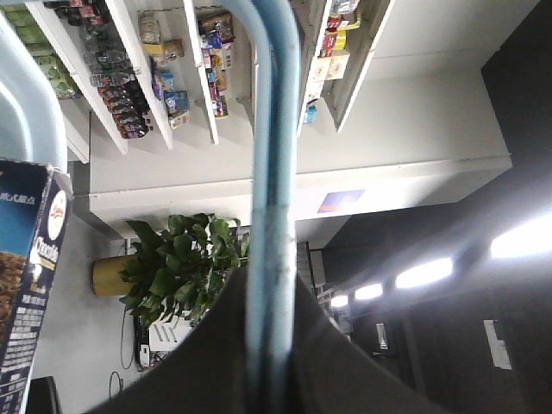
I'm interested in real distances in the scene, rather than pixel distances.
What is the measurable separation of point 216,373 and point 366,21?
7.404ft

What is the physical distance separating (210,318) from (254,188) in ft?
0.09

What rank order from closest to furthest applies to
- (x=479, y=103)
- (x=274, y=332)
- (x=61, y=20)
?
1. (x=274, y=332)
2. (x=61, y=20)
3. (x=479, y=103)

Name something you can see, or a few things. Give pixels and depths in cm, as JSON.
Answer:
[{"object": "potted plant", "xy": [185, 268], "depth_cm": 303.0}]

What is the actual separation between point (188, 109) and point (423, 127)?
152.5cm

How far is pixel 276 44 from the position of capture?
9.1 centimetres

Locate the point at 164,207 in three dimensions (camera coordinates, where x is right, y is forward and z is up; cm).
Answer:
(-70.9, 298.2, -14.1)

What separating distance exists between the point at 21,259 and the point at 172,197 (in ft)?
9.18

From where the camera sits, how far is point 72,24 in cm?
193.7

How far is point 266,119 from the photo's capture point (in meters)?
0.09

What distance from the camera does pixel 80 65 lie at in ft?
6.79

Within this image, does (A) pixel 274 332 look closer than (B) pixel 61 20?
Yes

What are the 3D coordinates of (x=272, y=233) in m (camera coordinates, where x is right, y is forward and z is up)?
(0.001, 0.092, -0.010)

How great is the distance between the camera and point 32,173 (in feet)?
0.62

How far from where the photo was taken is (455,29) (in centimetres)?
283.6

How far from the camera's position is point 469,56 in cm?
314.8

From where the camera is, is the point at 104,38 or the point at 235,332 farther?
the point at 104,38

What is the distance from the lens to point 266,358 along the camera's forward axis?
0.222ft
